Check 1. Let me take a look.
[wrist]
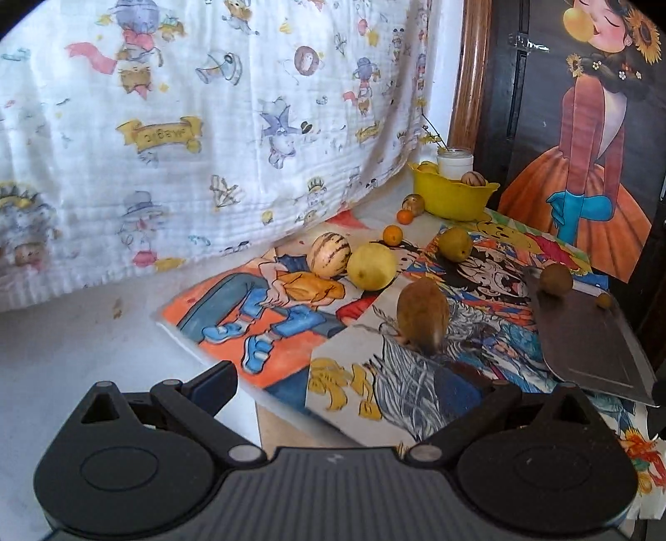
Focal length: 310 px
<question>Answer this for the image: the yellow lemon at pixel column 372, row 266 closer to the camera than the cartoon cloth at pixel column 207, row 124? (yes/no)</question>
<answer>No</answer>
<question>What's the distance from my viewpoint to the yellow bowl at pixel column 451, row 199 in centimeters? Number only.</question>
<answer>59.1</answer>
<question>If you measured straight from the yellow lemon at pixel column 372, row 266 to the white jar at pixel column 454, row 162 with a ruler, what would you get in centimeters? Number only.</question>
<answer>39.4</answer>
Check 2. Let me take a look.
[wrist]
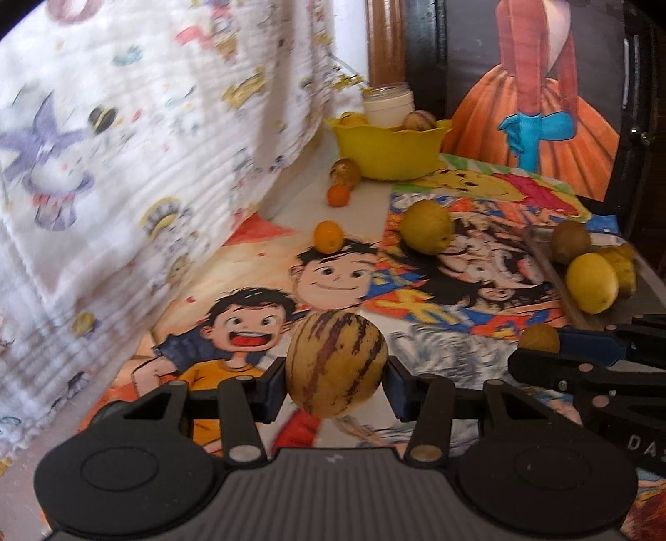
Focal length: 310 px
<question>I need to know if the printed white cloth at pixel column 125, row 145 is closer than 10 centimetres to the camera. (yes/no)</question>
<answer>No</answer>
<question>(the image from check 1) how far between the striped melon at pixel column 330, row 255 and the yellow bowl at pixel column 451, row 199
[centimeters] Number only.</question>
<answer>37.3</answer>
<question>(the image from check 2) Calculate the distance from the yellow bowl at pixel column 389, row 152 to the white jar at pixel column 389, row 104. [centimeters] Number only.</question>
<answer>7.7</answer>
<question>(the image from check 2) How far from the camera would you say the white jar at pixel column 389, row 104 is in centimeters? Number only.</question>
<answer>39.8</answer>
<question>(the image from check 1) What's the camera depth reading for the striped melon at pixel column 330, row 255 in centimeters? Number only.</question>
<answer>35.1</answer>
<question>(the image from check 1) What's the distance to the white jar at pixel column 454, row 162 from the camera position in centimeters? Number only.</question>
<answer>57.4</answer>
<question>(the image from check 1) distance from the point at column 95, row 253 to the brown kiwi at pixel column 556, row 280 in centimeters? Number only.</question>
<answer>56.2</answer>
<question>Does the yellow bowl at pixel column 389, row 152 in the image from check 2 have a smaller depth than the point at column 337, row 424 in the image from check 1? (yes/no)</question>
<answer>No</answer>
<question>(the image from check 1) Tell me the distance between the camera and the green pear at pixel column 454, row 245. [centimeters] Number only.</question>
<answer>43.5</answer>
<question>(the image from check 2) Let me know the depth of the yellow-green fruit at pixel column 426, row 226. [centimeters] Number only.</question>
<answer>28.0</answer>
